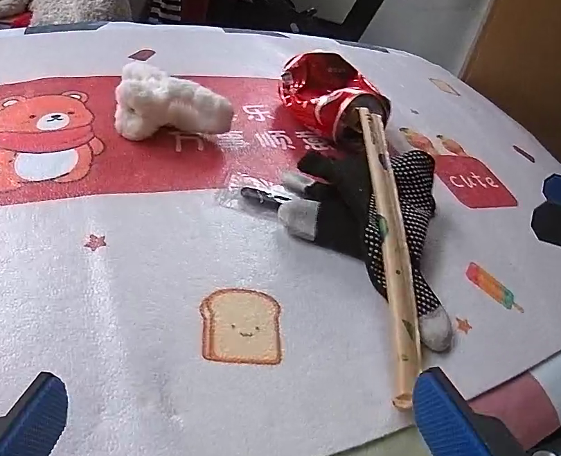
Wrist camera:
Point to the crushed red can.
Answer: [327, 103]
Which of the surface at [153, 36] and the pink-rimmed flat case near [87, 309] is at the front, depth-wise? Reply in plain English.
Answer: This image doesn't seem to have a pink-rimmed flat case in it.
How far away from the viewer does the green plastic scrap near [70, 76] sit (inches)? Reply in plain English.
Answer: I can't answer that: there isn't a green plastic scrap in the photo.
